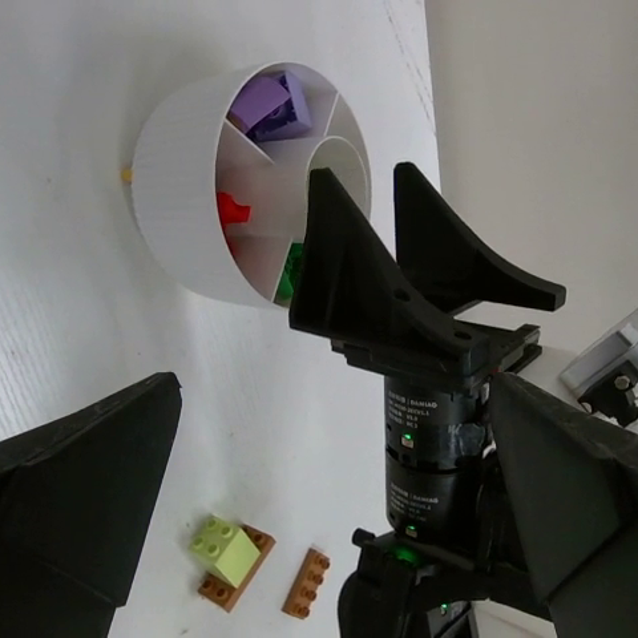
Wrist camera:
Which direction, left or right, would you tug the round white divided container at pixel (192, 153) to get it farther from the middle of the image?
Left

Of two statements, 'the small pale green plastic brick at pixel (223, 548) is left of the centre' and 'the small pale green plastic brick at pixel (223, 548) is right of the centre', which is false, the second or the first?
The second

Which way, right or left, should you tell someone standing behind the camera and facing the same way to turn so the round white divided container at pixel (192, 153) is straight ahead?
Left

